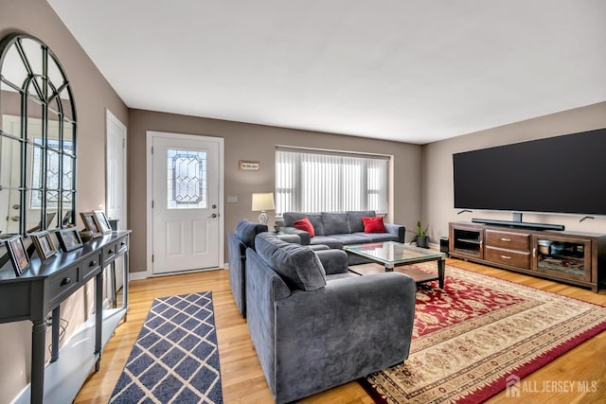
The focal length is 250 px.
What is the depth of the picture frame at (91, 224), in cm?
199.7
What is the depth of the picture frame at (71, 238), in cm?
155.1
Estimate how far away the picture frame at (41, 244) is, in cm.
132.6
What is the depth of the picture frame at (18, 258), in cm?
113.5
